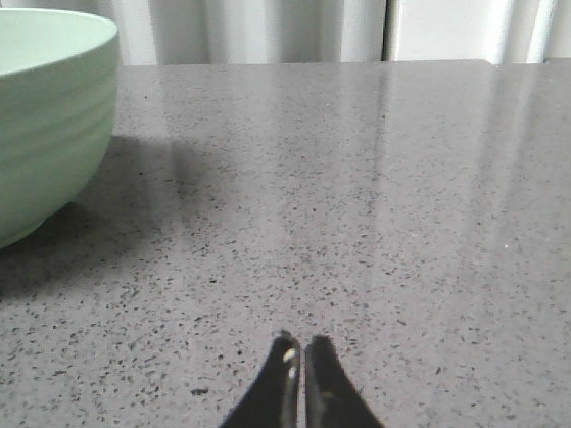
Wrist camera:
Q: I need to point straight at the green bowl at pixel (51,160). How much left/right, how much up/down in meters?
A: 0.110 meters to the left / 0.023 meters up
Q: Project the fingertip-to-green bowl vector onto the approach axis: how long is it in meters?
A: 0.123 meters
